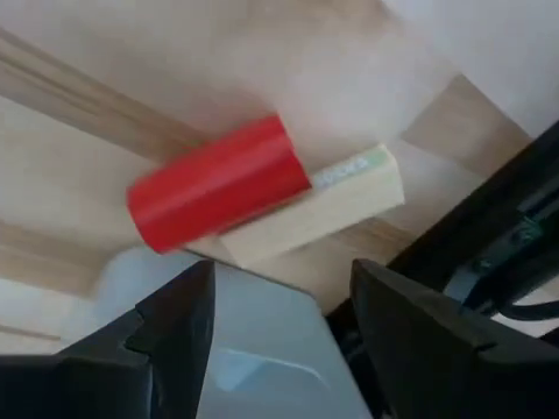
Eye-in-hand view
> What is the distance between the camera and pixel <464, 25> (cm)? Tell me briefly.
About 13.2 centimetres.
> What is the distance between the camera and the red cylindrical block at <212, 184> (cm)? Tell me briefly.
About 12.6 centimetres.
> What is the distance between the camera and pixel <175, 132> (cm)? Tell me briefly.
About 13.6 centimetres.
> What is the distance between the camera and pixel <58, 204> (cm)? Tell me briefly.
About 14.7 centimetres.
> What is the distance between the camera and the tan wooden bar at <323, 208> (cm)? Tell me briefly.
About 16.0 centimetres.
> What is the distance between the camera and pixel <83, 364> (cm)? Tell me briefly.
About 4.1 centimetres.
> How far does pixel <105, 64> lie from the point of view of this shot (cm)? Answer in a sentence.
The camera is 11.6 centimetres from pixel <105, 64>.
